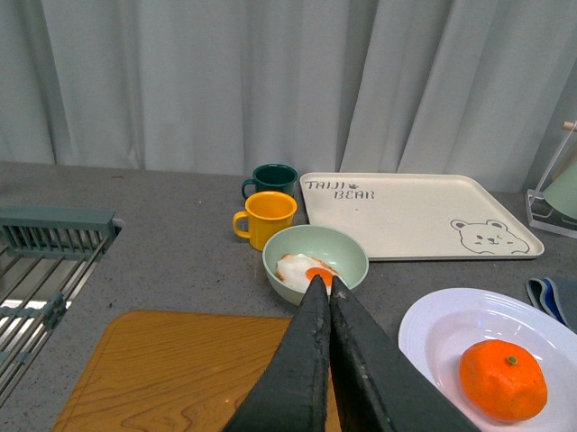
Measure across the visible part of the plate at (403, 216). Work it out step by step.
Actual span ≈ 37.9 cm
Edge pixels: (308, 216), (513, 216)
Span in pixels = 513 - 308 = 205 px
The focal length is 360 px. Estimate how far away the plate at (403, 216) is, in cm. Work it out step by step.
Depth = focal length · actual span / span in pixels = 360 · 37.9 / 205 = 66.6 cm
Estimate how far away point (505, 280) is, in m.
0.527
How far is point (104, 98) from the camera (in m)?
0.663
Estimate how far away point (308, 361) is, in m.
0.067
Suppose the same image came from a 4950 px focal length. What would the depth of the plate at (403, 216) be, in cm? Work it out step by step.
Depth = focal length · actual span / span in pixels = 4950 · 37.9 / 205 = 915.1 cm
